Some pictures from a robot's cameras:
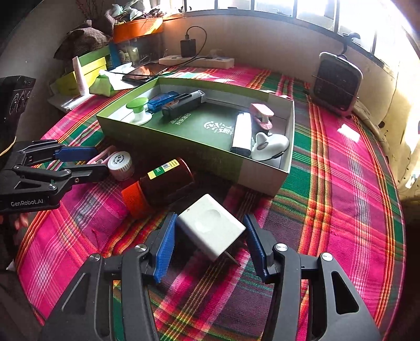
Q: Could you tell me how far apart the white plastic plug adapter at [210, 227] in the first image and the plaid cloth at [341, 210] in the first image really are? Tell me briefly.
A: Estimated: 144 mm.
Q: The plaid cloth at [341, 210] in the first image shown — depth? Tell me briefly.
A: 128 mm from the camera.
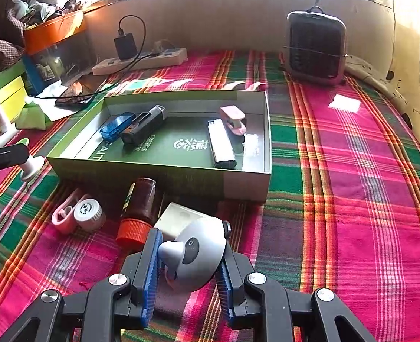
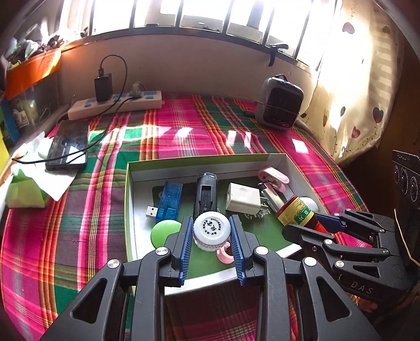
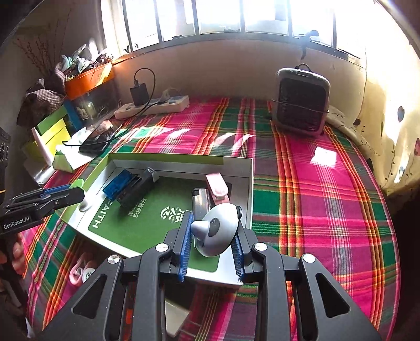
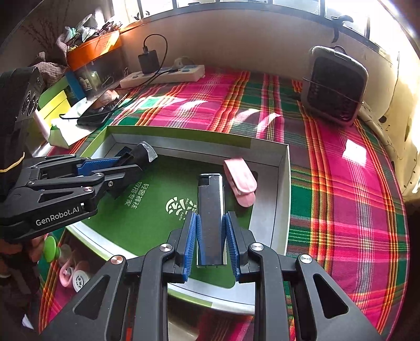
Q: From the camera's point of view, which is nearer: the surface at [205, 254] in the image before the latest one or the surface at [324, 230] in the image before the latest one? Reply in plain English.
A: The surface at [205, 254] in the image before the latest one, it seems.
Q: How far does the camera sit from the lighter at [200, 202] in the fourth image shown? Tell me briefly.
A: Maybe 189 mm.
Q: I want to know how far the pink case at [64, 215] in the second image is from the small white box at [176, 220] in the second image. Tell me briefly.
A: Roughly 115 mm in a straight line.
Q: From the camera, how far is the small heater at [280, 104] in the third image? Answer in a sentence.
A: It's about 344 mm away.
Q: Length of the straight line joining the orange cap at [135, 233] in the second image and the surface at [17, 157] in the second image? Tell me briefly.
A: roughly 128 mm
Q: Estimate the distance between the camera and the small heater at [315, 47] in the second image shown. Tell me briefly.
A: 333 mm, roughly.
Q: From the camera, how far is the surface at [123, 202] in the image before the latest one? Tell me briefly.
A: Maybe 187 mm.
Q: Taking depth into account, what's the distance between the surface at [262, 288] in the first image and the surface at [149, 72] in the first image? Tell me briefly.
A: Roughly 493 mm.
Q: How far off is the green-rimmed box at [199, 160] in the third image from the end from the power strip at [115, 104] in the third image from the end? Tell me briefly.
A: About 279 mm.
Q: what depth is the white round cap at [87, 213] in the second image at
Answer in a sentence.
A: It's 181 mm away.
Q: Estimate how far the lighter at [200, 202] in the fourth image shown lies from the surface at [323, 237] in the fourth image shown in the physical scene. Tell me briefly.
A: Estimated: 158 mm.
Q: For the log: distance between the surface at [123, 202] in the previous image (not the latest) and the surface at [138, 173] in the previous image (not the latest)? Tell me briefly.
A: Around 73 mm, point to point.
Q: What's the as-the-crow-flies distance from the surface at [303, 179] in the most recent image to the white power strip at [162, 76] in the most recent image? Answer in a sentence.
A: I'd say 391 mm.
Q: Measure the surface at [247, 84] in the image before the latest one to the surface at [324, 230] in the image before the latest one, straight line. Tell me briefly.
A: Approximately 445 mm.
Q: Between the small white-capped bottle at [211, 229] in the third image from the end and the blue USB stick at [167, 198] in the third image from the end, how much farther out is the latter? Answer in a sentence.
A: The gap is 67 mm.
